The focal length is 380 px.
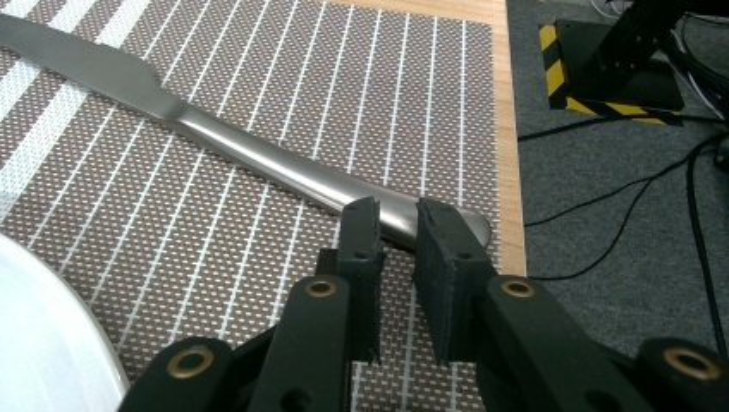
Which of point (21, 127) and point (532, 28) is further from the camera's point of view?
point (532, 28)

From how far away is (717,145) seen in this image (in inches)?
36.22

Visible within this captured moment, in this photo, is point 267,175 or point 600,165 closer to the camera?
point 267,175

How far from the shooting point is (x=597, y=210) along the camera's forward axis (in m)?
0.817

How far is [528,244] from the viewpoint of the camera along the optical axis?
0.772 metres

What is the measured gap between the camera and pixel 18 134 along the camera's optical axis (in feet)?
0.421

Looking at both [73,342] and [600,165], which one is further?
[600,165]

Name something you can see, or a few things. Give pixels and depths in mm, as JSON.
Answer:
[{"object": "grey striped woven placemat", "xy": [284, 78], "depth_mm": 146}, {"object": "plain steel table knife", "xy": [214, 136], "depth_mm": 125}]

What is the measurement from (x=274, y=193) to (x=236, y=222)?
1.5cm

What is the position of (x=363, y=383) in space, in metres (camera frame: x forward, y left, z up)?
(0.098, 0.000, -0.047)

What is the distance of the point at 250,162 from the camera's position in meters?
0.123

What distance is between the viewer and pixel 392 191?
0.335 ft

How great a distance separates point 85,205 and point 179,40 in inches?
3.08

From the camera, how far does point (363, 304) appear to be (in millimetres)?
70

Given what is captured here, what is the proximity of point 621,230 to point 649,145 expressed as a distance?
0.272 metres

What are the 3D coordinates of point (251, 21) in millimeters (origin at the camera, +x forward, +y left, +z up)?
(161, 48, 80)

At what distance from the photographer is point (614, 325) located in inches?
27.69

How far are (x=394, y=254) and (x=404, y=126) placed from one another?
5.9 cm
